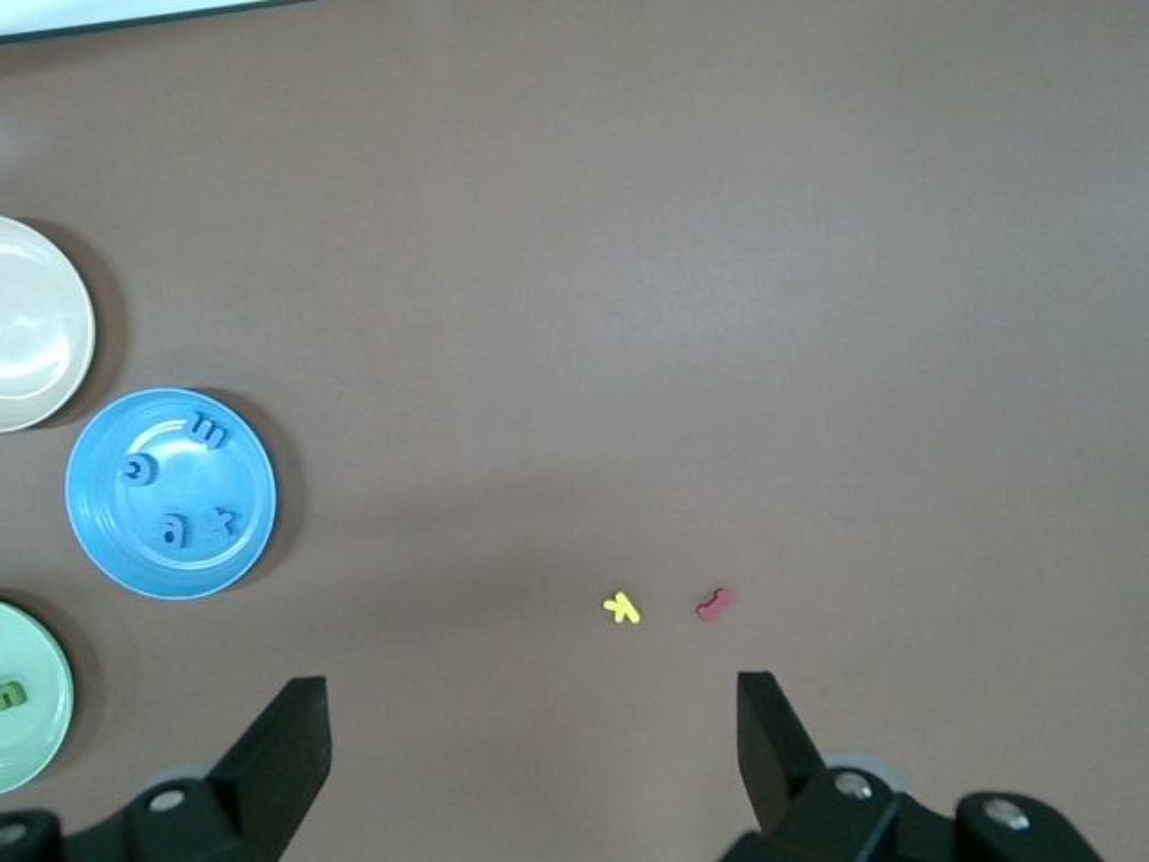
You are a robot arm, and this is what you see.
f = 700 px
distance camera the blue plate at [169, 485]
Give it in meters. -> 0.655 m
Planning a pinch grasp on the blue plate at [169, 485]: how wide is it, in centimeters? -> 19.6 cm
